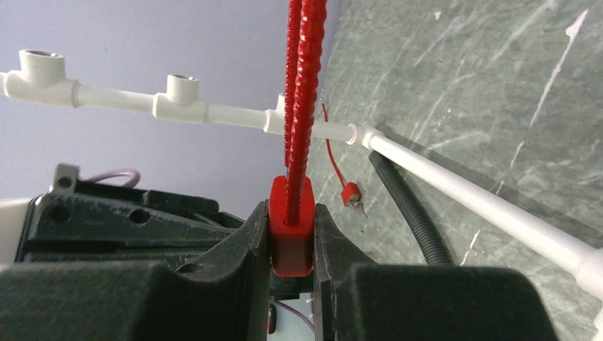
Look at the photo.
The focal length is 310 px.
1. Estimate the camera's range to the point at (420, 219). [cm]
38 cm
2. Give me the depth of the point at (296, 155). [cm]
9 cm
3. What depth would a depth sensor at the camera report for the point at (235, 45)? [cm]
66 cm
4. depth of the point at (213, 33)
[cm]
64 cm
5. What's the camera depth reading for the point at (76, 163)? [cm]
66 cm
